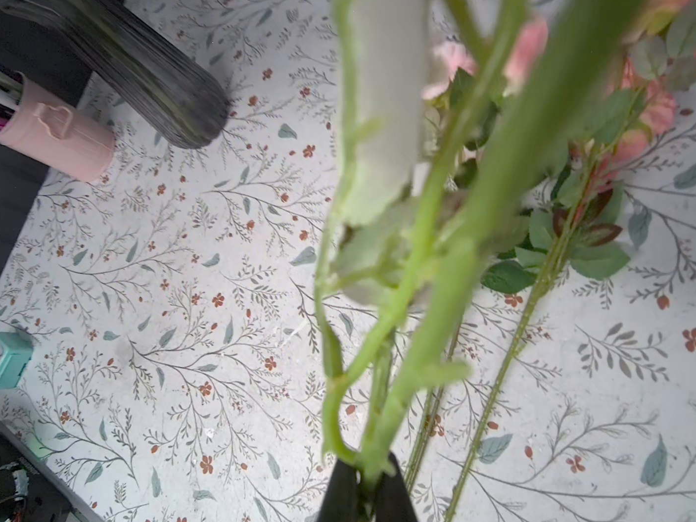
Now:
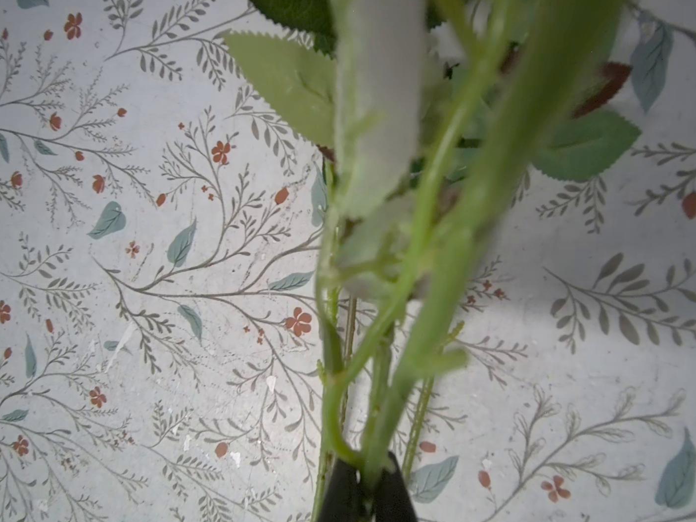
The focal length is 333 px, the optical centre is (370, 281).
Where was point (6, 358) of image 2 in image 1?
[212, 329]
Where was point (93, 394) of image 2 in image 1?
[267, 361]
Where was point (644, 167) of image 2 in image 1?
[635, 278]
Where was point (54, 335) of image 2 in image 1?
[250, 319]
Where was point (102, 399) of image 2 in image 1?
[273, 364]
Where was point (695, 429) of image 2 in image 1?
[666, 435]
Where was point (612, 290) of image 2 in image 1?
[615, 343]
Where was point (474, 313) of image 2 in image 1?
[530, 345]
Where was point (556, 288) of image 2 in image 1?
[581, 337]
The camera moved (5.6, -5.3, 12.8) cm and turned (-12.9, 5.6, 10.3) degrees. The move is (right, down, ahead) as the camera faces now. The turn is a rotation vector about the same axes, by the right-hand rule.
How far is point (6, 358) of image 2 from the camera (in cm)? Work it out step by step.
Match in image 1: (212, 329)
Lens distortion: small
Corrected for the turn = (212, 329) rotated by (12.9, -5.6, -10.3) degrees = (178, 286)
Disparity in x = 178 - 6 = 172 px
Pixels from centre = 178 - 370 = -192 px
Depth = (focal length · move right - pixels from centre · move ahead) / disparity = (333 · 5.6 - (-192) · 12.8) / 172 = (1864.8 - (-2457.6)) / 172 = 4322.4 / 172 = 25.1 cm
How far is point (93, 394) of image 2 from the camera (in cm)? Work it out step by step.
Match in image 1: (267, 361)
Lens distortion: small
Corrected for the turn = (267, 361) rotated by (12.9, -5.6, -10.3) degrees = (244, 306)
Disparity in x = 244 - 93 = 151 px
Pixels from centre = 244 - 370 = -126 px
Depth = (focal length · move right - pixels from centre · move ahead) / disparity = (333 · 5.6 - (-126) · 12.8) / 151 = (1864.8 - (-1612.8)) / 151 = 3477.6 / 151 = 23.0 cm
